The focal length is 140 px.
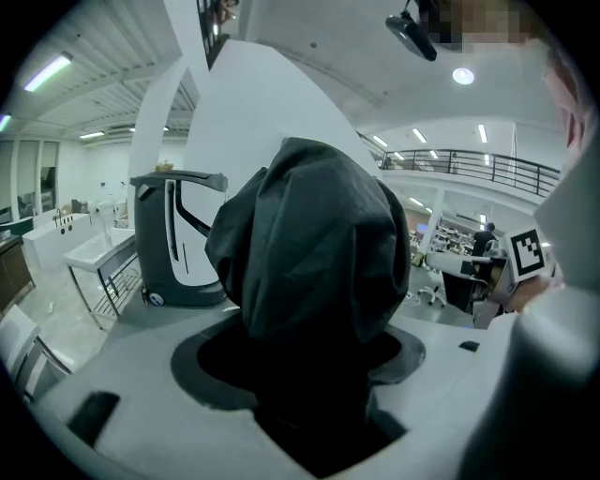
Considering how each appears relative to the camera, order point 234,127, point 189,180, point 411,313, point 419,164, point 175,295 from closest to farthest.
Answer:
point 189,180
point 175,295
point 411,313
point 234,127
point 419,164

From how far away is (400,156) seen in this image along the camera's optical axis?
4555 mm

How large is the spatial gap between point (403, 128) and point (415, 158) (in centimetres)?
200.2

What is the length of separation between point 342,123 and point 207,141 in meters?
2.330

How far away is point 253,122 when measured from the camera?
170.1 cm

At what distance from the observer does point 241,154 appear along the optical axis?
1.824 metres

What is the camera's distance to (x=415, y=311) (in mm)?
1507

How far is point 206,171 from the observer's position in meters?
1.743

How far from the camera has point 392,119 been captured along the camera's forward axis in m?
4.400

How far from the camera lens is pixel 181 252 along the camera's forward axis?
0.814 meters

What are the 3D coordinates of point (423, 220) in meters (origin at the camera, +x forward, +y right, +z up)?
(5.281, 5.729, 0.836)

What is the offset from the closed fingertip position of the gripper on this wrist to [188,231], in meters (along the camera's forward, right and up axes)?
(0.695, -0.743, 0.105)

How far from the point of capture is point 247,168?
1930 millimetres

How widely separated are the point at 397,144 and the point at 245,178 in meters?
8.207

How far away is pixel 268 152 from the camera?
1.939 meters

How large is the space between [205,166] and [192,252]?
61.72 inches

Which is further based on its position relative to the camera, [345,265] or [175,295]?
[175,295]

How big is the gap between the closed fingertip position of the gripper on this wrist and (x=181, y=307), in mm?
1370

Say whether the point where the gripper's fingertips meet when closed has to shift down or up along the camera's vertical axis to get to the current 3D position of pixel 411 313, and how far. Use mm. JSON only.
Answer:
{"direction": "down", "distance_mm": 946}

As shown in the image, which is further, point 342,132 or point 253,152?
point 342,132

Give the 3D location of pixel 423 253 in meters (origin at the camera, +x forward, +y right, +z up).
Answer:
(3.488, 3.778, -0.450)

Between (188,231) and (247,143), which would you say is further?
(247,143)

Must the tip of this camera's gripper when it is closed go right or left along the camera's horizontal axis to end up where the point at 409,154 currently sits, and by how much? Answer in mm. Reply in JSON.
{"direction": "right", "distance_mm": 4416}

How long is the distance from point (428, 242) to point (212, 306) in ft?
17.234

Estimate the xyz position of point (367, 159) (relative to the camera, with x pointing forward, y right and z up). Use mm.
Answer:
(2629, 1474, 1697)

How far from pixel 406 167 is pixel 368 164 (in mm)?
3536

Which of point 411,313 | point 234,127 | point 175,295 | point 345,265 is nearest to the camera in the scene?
point 345,265
